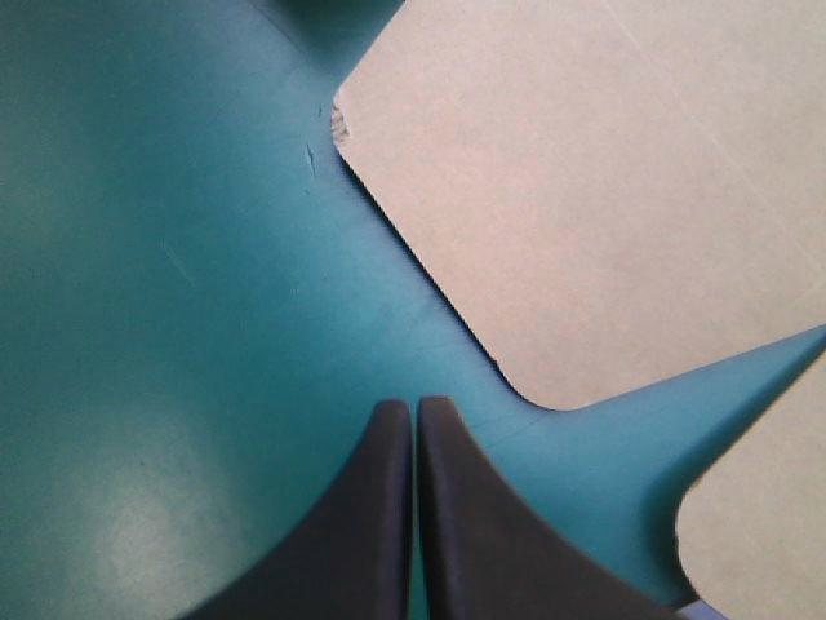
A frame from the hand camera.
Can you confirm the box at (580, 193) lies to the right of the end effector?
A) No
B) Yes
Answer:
B
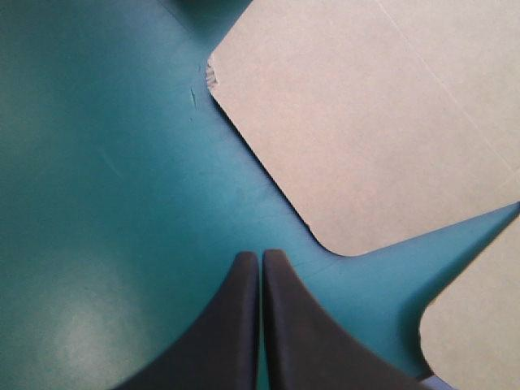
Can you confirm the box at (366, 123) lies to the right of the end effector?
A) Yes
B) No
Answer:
A
